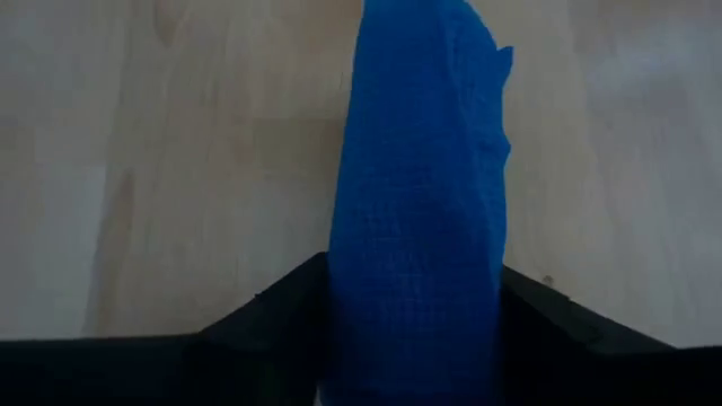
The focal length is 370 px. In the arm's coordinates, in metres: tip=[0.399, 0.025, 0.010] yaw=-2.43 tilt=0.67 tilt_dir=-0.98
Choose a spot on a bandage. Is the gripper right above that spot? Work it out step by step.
Bandage: pixel (417, 169)
Where the gripper would land: (399, 266)
Error right in the picture ≈ -0.003 m
Error up in the picture ≈ 0.016 m
Picture right, in the arm's axes = (cos(yaw), sin(yaw)) = (cos(-2.43), sin(-2.43)) = (-0.757, -0.653)
Picture up, in the arm's axes = (-sin(yaw), cos(yaw)) = (0.653, -0.757)
Move = error right × picture right + error up × picture up = -0.003 × (-0.757, -0.653) + 0.016 × (0.653, -0.757) = (0.013, -0.010) m
Goal = tip + move = (0.399, 0.025) + (0.013, -0.010) = (0.412, 0.015) m
Distance to move = √(0.013² + (-0.010)²) = 0.016 m
Lined up (within 0.02 m)? 0.016 < 0.02, so yes
